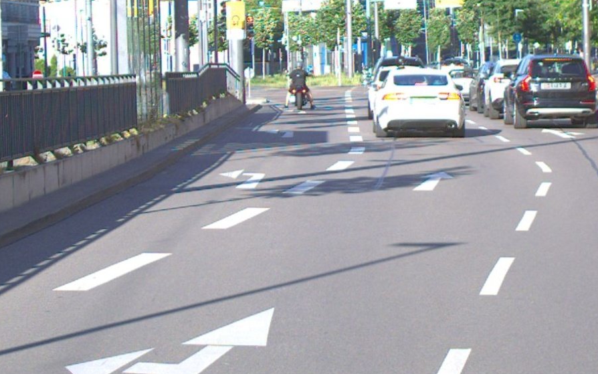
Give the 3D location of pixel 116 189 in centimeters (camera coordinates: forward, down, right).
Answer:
(2751, 2, -219)

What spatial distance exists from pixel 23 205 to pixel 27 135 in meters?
1.15

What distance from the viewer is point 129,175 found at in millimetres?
30711

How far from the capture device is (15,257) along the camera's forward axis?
19.8 metres

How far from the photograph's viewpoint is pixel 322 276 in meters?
17.9

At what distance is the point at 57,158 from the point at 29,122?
1531 millimetres

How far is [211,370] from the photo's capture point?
1258cm

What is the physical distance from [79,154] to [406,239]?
22.6ft

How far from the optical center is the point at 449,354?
44.2 ft

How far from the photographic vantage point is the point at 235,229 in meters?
23.1

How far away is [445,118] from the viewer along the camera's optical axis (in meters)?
47.3

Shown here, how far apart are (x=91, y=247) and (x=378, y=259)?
2847 millimetres

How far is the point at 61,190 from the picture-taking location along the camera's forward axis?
25.3 metres

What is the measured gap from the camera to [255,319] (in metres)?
15.1

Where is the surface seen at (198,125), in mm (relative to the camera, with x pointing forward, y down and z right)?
(44221, -1184, -1932)

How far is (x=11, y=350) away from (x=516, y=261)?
6.89 m

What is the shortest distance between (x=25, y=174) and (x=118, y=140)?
24.9ft

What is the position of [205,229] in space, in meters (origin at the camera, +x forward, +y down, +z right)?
(23.08, 0.42, -0.94)
